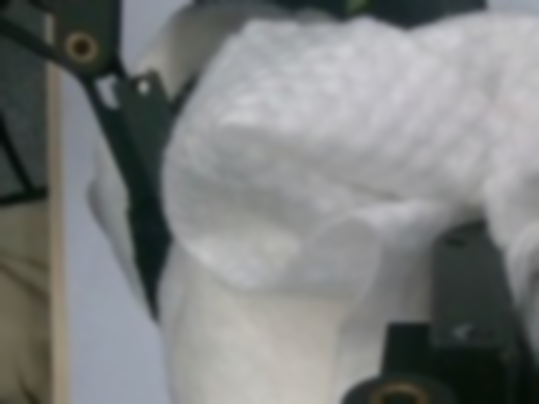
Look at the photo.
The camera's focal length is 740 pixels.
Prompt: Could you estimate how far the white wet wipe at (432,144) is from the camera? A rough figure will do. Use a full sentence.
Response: In camera coordinates, the white wet wipe at (432,144) has a depth of 0.09 metres.

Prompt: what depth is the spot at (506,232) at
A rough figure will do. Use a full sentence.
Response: In this image, the depth of the spot at (506,232) is roughly 0.09 metres.

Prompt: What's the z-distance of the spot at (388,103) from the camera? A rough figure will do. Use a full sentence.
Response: The spot at (388,103) is at a depth of 0.09 metres.

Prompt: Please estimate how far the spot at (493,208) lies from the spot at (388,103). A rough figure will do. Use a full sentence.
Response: The distance from the spot at (493,208) to the spot at (388,103) is 0.02 metres.

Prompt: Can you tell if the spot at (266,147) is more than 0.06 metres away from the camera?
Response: Yep

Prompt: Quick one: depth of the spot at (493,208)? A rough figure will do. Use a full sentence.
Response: The depth of the spot at (493,208) is 0.10 metres.

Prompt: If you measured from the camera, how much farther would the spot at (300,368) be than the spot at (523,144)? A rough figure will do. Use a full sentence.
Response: Along the optical axis, the spot at (300,368) is offset behind the spot at (523,144) by 0.02 metres.

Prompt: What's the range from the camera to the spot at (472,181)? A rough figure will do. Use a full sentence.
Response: Seen from the camera, the spot at (472,181) lies at a depth of 0.10 metres.

